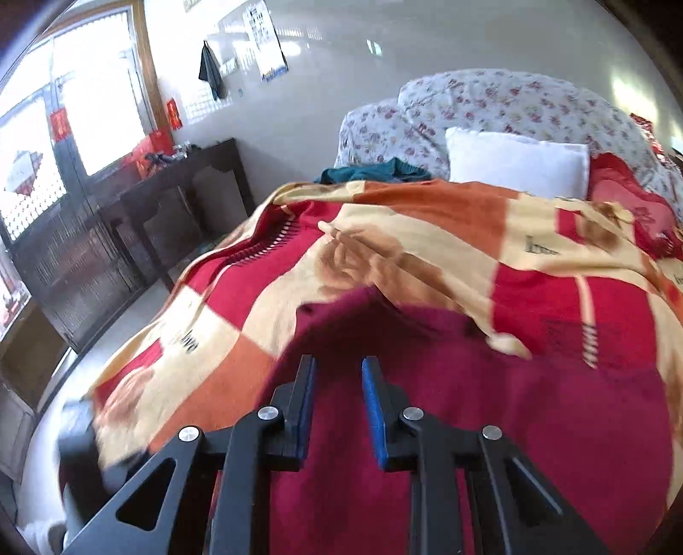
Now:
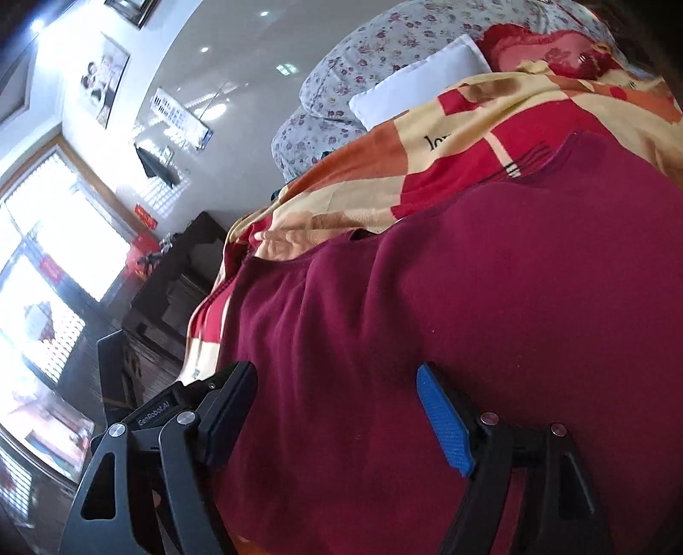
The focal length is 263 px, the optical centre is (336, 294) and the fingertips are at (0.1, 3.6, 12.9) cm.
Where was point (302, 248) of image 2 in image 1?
[384, 282]
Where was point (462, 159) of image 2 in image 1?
[552, 283]
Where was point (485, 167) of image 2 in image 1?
[571, 311]
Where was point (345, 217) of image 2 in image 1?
[442, 279]
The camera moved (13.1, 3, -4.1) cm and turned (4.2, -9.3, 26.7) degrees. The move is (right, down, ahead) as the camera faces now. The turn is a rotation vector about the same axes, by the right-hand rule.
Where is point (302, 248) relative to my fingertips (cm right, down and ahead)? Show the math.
Match in image 1: (384, 282)
Lens distortion: small
Corrected for the turn = (384, 282) rotated by (-4.2, 9.3, -26.7) degrees = (421, 269)
Disparity in x = 421 - 302 = 119 px
Pixels from centre = 421 - 336 = 85 px
Depth = (focal length * move right - pixels from centre * move ahead) / disparity = (263 * 13.1 - 85 * (-4.1)) / 119 = (3445.3 - (-348.5)) / 119 = 3793.8 / 119 = 31.9 cm
Right of the camera = (x - centre x) * depth / focal length = (302 - 336) * 31.9 / 263 = -4.1 cm
Down from the camera = (y - centre y) * depth / focal length = (248 - 294) * 31.9 / 263 = -5.6 cm
From the fingertips = (right, down, depth) - fingertips = (-4.1, -5.6, 31.9) - (0.1, 3.6, 12.9) = (-4.2, -9.2, 19.0) cm
Between the fingers? no
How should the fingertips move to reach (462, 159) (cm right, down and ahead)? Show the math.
Match in image 1: (552, 283)
Lens distortion: too large to triangulate
Depth ≈ 24.4 cm
Right of the camera ≈ 14.3 cm
Down from the camera ≈ -15.4 cm
From the fingertips = (right, down, depth) - fingertips = (14.3, -15.4, 24.4) - (0.1, 3.6, 12.9) = (14.2, -19.0, 11.5) cm
Between the fingers? no
